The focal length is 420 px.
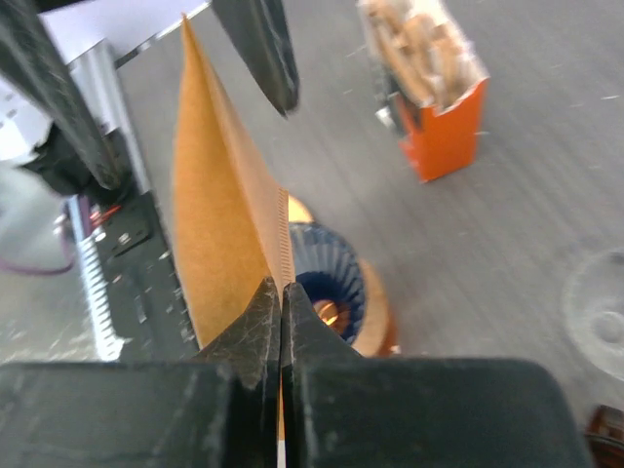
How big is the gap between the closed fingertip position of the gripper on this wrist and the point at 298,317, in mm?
45

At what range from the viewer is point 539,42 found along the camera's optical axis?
464 millimetres

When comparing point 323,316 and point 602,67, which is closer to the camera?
point 323,316

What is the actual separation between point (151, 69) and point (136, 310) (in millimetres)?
384

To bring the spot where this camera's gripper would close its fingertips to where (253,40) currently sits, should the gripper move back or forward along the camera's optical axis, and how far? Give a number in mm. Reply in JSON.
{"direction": "back", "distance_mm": 25}

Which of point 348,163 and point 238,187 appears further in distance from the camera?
point 348,163

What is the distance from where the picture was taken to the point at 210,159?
0.126 metres

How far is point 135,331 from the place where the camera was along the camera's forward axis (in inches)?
19.63

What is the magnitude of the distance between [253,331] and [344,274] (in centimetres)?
17.8

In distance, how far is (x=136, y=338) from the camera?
495mm

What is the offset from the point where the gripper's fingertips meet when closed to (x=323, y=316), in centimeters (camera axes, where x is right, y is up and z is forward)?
(1.8, -4.1, 16.4)

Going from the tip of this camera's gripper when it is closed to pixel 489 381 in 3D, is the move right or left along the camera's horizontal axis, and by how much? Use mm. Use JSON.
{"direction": "right", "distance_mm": 25}

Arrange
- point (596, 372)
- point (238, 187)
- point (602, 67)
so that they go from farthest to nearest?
point (602, 67) > point (596, 372) > point (238, 187)

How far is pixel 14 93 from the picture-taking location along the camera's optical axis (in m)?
0.423

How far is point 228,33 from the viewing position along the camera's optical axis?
0.139m

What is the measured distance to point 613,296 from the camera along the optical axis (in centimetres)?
36.7

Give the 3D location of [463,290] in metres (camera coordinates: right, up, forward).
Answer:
(0.143, -0.053, 0.406)

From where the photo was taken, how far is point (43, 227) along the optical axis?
2.006 feet

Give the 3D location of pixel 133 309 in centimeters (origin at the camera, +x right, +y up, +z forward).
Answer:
(-22.2, -9.4, 51.1)

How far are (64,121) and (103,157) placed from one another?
13 mm

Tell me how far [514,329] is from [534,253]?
73mm

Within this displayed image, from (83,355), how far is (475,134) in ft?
1.679

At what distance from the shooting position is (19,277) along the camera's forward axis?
1.940 feet

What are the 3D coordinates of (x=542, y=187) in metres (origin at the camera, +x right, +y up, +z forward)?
(0.221, 0.044, 0.414)

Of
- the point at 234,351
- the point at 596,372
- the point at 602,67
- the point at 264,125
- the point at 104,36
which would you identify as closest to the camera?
the point at 234,351

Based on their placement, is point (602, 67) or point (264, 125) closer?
point (602, 67)
